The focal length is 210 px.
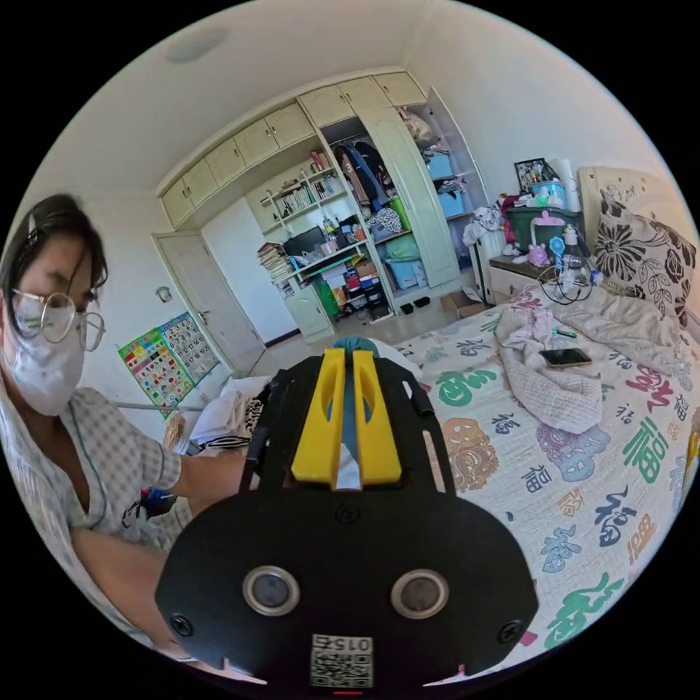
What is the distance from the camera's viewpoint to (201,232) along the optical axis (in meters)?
2.384

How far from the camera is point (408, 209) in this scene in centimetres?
177.2

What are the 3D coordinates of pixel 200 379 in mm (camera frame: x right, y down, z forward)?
(-1605, 272, 1891)

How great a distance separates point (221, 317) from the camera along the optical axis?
2526 millimetres

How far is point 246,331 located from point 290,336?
0.719 m

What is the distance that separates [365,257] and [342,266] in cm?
31.0

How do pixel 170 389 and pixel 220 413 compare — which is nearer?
pixel 220 413

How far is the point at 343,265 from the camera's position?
236.4 cm

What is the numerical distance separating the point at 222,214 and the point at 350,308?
2434mm

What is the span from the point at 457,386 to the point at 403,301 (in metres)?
1.926

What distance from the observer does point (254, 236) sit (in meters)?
2.468

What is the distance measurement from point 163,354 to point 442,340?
230.8cm

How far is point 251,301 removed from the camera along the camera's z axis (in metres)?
2.971

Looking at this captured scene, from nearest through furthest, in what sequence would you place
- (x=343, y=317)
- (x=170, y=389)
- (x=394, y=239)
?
(x=170, y=389) → (x=394, y=239) → (x=343, y=317)

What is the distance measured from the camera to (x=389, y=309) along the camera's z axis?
2.348 m

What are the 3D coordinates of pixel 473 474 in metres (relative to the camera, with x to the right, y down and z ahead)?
(0.265, 0.253, 0.343)

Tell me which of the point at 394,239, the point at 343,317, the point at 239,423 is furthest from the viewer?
the point at 343,317

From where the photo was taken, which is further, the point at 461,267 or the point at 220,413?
the point at 461,267

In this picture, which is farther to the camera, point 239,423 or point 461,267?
point 461,267

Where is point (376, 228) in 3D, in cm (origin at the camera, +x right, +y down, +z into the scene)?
(30.7, -136.5, 198.1)

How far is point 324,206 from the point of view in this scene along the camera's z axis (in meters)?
2.230

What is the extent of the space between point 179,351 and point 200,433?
154.6 cm

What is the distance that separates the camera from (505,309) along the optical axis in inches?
28.66
